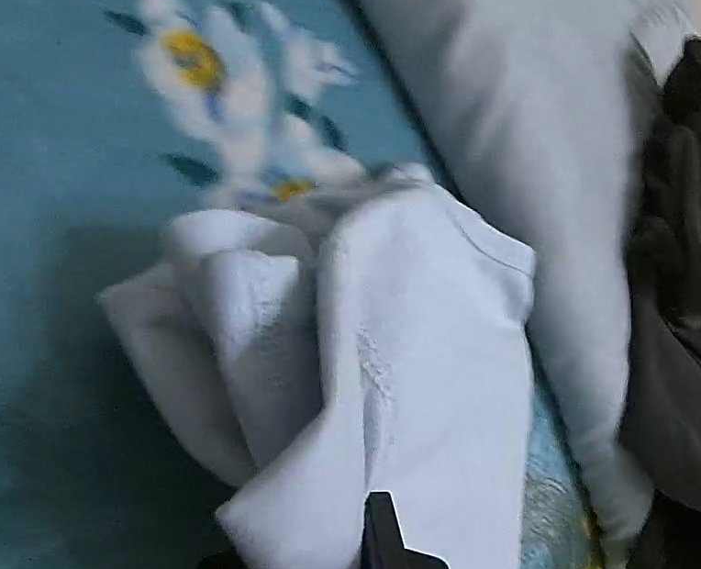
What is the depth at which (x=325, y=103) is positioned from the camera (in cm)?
20.4

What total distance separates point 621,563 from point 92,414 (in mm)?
362

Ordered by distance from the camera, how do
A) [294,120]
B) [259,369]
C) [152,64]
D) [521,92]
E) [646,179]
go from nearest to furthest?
[259,369]
[152,64]
[294,120]
[521,92]
[646,179]

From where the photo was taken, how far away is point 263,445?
103mm

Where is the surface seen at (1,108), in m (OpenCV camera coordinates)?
(-0.092, -0.050, 0.127)

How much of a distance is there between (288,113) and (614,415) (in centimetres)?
22.6

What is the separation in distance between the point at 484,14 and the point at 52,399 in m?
0.213

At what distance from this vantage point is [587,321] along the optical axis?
262mm

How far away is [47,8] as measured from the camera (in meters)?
0.138

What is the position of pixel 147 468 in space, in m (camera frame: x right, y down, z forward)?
(-0.055, 0.049, 0.141)

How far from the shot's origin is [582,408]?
270 millimetres

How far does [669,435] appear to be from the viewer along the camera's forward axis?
27.6cm

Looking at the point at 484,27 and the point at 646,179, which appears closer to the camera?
the point at 484,27

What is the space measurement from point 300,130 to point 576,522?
11.35 inches

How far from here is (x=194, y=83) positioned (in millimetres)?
169

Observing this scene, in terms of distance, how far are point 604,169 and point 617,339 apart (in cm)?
9.8

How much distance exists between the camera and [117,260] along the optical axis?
0.145 meters

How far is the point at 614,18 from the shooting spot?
0.389 metres

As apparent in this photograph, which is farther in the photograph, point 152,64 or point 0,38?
point 152,64

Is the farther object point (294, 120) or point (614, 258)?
point (614, 258)

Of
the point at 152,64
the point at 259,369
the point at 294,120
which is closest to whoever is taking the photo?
the point at 259,369

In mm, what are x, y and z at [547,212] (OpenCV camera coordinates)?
(87, -33, 240)

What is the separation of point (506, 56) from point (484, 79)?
2.4cm
